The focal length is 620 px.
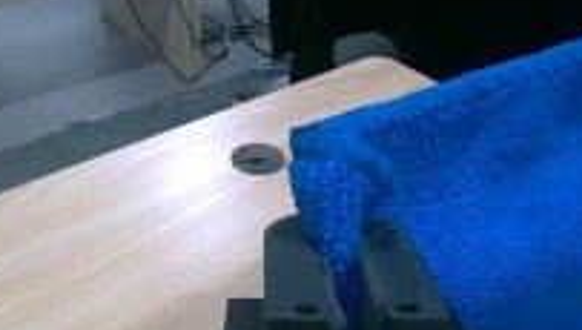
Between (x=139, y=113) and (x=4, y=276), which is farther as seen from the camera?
(x=139, y=113)

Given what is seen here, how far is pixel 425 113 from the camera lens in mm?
121

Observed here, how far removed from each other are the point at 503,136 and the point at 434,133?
0.021 m

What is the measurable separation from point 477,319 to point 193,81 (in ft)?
5.827

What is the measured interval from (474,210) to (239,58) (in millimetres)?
1909

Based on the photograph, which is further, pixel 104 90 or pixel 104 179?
pixel 104 90

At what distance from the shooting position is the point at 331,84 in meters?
0.681

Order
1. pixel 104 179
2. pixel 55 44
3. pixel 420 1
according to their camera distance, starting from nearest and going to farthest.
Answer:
pixel 104 179 < pixel 420 1 < pixel 55 44

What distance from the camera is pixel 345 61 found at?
182.6cm

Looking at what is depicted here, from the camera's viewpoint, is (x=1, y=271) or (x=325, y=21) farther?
(x=325, y=21)

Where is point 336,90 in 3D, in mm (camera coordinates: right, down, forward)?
(48, -77, 671)

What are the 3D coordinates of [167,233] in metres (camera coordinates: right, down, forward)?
(-0.095, 0.053, 0.472)

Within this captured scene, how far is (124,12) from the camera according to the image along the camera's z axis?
6.783ft

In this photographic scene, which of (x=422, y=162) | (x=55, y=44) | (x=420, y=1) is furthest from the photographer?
(x=55, y=44)

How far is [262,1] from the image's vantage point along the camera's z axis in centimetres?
228.7

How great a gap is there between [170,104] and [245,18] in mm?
585

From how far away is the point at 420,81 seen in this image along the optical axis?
2.310ft

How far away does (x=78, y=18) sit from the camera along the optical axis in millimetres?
2148

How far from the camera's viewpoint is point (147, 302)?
1.359 feet

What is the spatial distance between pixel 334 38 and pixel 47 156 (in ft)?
2.738

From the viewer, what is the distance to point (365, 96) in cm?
66.7

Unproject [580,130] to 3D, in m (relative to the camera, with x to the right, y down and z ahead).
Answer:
(0.068, -0.008, 0.151)

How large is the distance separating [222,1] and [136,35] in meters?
0.360
